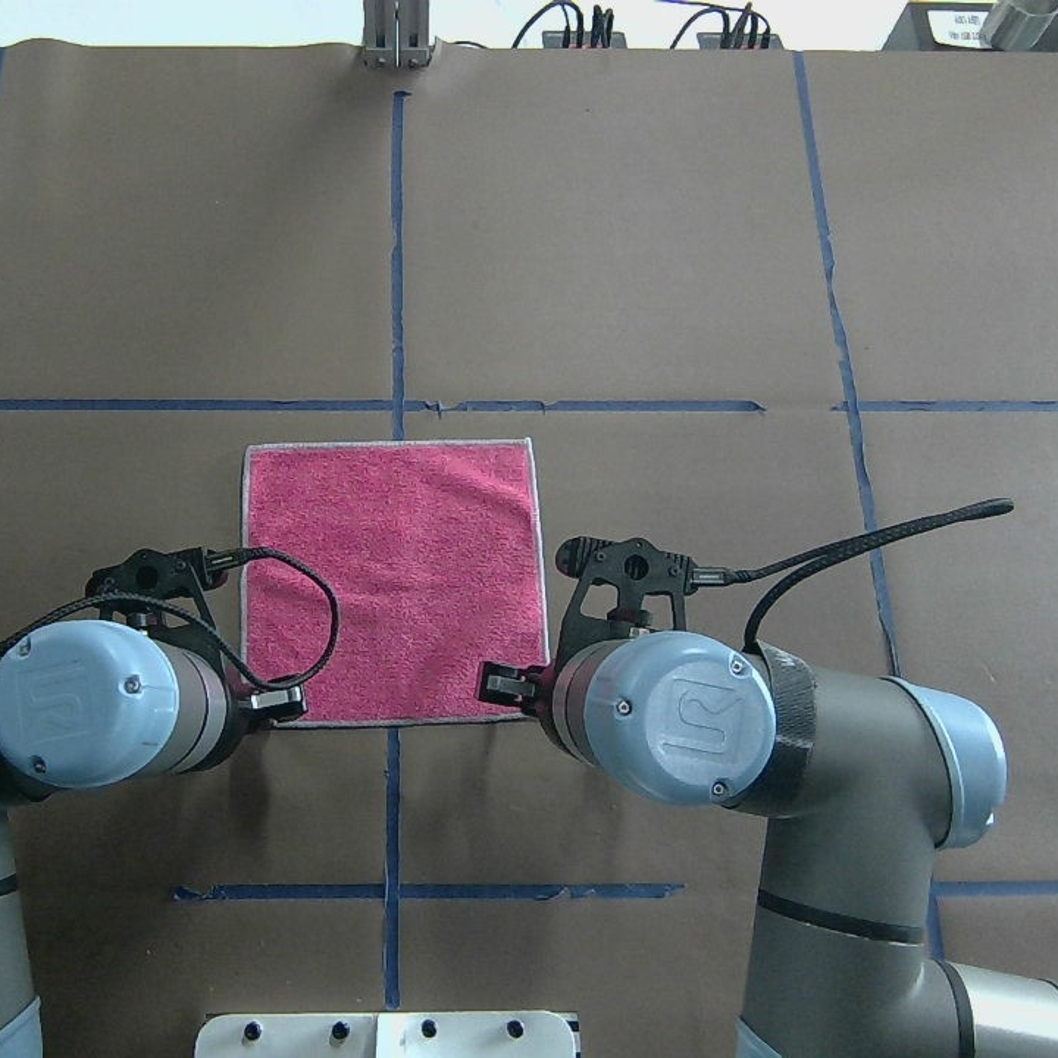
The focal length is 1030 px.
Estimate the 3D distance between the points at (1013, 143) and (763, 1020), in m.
0.907
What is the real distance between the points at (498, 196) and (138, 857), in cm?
66.5
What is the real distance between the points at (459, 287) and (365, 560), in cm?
27.8
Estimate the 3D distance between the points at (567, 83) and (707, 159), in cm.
16.1
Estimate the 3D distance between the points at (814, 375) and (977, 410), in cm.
14.3
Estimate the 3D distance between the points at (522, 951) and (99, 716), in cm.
42.1
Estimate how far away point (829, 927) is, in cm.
46.3
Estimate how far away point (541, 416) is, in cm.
89.3
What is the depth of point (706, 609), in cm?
83.2
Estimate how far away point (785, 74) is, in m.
1.030
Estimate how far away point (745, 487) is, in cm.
87.2
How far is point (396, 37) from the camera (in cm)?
99.2
